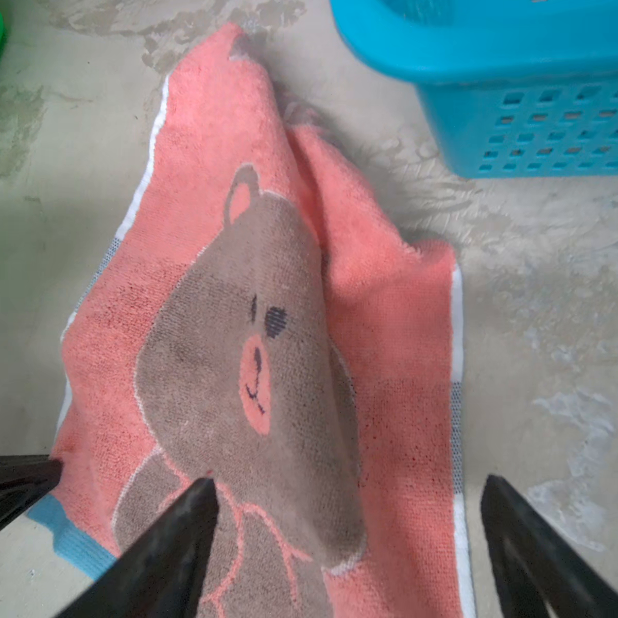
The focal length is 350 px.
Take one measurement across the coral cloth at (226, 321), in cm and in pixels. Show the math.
Actual size ≈ 22.0 cm
Endpoints: (70, 321), (461, 321)
Size in the image = 461 - 70 = 391 px
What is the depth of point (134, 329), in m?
0.198
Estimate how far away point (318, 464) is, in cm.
13.8
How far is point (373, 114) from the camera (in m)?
0.207
